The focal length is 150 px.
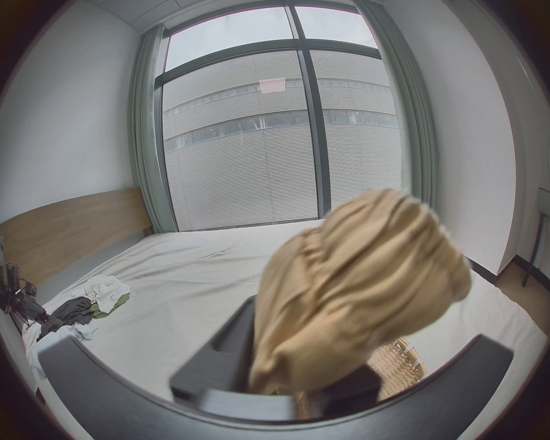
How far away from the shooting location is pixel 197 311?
356 mm

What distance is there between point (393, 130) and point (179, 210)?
79.52 inches

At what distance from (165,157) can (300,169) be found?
1.265 metres

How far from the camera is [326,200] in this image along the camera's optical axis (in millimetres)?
1091

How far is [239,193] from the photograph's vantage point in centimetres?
120.7

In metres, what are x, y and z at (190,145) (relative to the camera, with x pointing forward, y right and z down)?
(1.125, -0.747, -0.666)

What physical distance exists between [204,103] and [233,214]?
1.045 metres

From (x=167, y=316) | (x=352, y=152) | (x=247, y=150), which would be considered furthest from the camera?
(x=247, y=150)

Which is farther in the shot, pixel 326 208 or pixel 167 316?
pixel 326 208

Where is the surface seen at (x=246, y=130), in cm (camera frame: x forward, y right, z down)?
(109.0, -23.3, -73.5)

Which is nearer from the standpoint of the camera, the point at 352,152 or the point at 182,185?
the point at 352,152

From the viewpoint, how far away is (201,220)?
4.150ft

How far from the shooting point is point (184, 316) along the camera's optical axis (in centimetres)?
33.3

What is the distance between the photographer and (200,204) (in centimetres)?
123.7

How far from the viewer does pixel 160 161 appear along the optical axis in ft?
3.596

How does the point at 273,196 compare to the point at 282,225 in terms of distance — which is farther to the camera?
the point at 273,196

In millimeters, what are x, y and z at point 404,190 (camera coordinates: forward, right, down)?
(966, 1072, -250)

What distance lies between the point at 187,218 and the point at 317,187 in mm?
1188

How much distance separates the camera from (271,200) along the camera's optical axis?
1.215 m

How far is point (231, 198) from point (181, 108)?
1.019 metres

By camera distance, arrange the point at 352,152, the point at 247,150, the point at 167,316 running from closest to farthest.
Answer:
the point at 167,316 → the point at 352,152 → the point at 247,150

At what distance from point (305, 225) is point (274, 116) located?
0.905 m

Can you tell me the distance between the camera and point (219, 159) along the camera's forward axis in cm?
115.0
